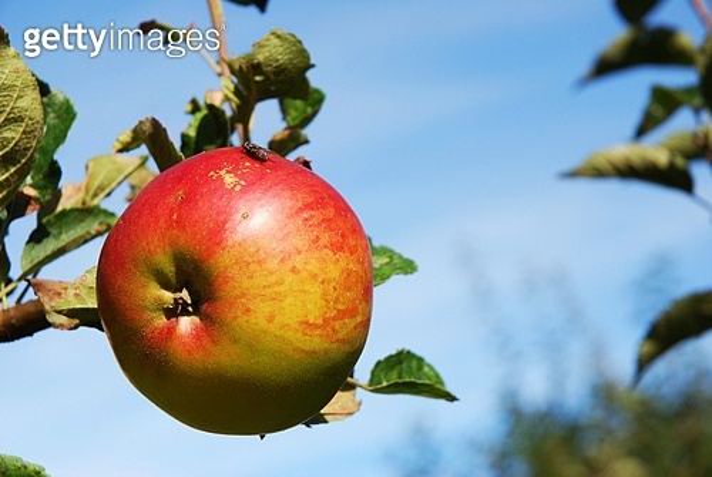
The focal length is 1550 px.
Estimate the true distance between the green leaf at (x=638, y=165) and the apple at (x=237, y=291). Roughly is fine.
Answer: approx. 0.48 m
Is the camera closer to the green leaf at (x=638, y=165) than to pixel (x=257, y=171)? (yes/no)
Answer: no
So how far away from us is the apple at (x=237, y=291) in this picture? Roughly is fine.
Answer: approx. 0.39 m
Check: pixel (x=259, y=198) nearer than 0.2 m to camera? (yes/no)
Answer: no
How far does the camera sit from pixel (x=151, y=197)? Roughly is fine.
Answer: approx. 0.39 m
